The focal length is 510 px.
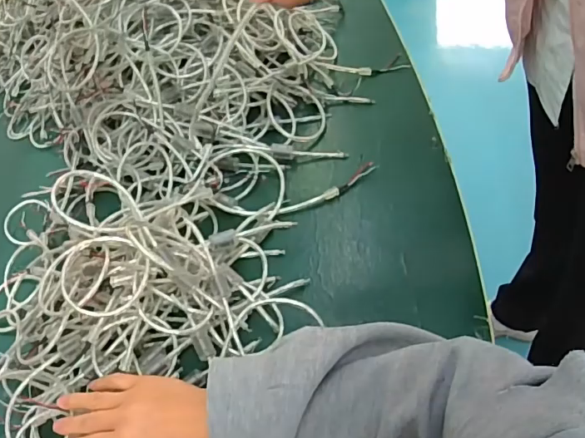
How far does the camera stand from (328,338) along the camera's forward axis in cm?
36.9

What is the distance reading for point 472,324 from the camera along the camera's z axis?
0.44m

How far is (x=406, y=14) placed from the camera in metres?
1.79

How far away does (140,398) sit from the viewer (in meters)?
0.36

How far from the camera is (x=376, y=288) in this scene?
0.47 metres

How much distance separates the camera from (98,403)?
14.65 inches

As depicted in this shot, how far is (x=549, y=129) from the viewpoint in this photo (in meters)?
0.71

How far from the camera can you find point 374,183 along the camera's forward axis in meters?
0.54

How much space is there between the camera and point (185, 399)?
0.36m
